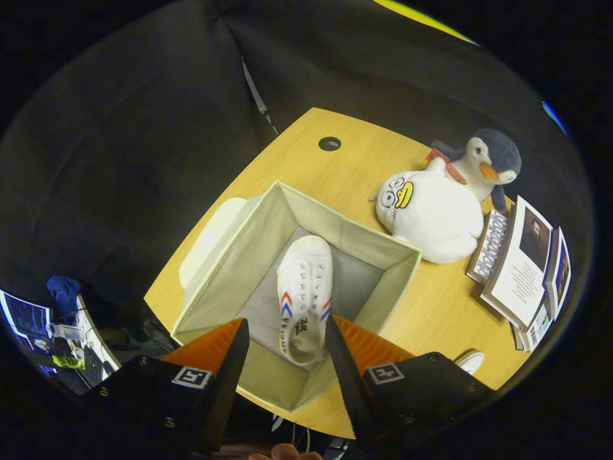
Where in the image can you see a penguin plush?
[487, 163]

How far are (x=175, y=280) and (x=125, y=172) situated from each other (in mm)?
525

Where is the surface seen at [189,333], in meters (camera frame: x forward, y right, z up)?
(0.217, -0.154, -0.159)

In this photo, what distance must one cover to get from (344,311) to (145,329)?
939 millimetres

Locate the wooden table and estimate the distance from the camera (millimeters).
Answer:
(318, 166), 465 millimeters

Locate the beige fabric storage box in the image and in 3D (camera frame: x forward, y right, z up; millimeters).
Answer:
[254,249], at (281, -71, -31)

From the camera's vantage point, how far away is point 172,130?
0.560 m

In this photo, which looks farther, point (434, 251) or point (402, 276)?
point (434, 251)

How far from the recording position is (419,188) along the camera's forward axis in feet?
0.927

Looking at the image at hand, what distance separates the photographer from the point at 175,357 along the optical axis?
0.073 metres

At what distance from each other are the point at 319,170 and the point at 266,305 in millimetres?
345

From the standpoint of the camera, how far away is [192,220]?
0.896 m

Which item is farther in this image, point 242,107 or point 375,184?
point 242,107

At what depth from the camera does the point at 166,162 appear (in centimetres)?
62.7

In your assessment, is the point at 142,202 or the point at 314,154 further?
the point at 142,202

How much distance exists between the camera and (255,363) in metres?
0.241

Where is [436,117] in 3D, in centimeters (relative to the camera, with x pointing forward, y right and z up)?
(36.8, 33.1, 32.1)

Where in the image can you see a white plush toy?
(433,217)

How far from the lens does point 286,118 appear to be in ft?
2.472

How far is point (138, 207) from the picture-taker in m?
0.634

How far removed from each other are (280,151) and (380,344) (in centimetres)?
52.0
